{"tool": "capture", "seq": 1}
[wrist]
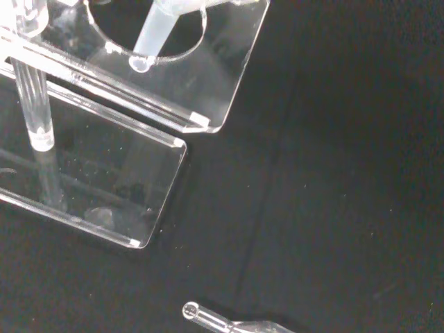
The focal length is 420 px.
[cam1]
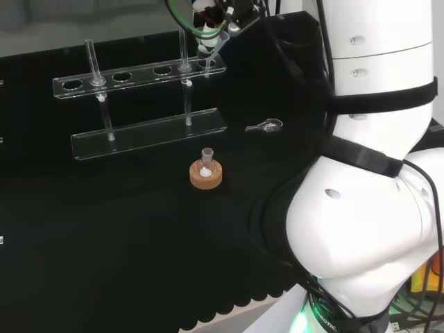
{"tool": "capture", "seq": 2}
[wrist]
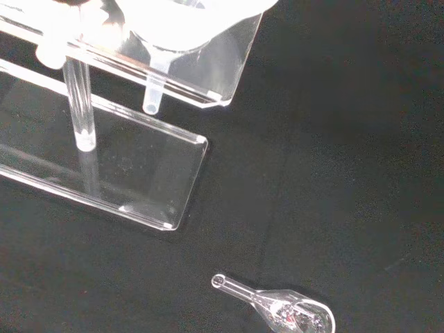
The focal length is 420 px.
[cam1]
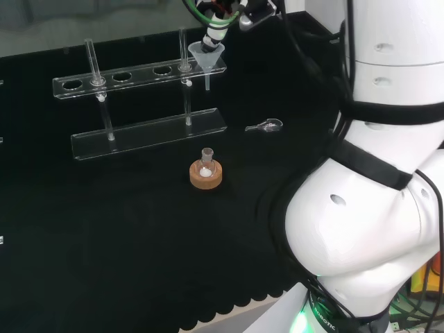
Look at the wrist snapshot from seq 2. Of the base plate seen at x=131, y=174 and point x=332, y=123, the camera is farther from point x=332, y=123.
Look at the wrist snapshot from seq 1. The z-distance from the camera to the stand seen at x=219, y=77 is 16.3 cm.
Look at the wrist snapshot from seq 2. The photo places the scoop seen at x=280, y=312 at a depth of 34.6 cm.
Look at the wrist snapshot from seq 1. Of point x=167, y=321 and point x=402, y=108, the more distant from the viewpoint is point x=402, y=108.
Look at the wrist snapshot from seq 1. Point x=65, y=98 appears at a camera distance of 33.8 cm.
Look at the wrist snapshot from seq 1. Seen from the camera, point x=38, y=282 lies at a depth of 28.7 cm.
